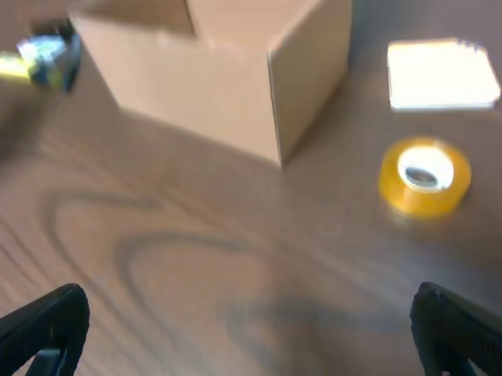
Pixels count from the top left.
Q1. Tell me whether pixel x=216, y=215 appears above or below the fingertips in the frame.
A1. Pixel x=216, y=215 appears above the fingertips in the frame.

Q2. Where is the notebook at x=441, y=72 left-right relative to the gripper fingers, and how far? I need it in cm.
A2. In the left-right direction, the notebook at x=441, y=72 is displaced from the claw by 16.9 cm to the right.

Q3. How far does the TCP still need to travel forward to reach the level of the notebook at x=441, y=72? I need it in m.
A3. The approach depth from the fingertips to the notebook at x=441, y=72 is about 0.235 m.

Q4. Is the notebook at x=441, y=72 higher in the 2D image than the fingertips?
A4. Yes.

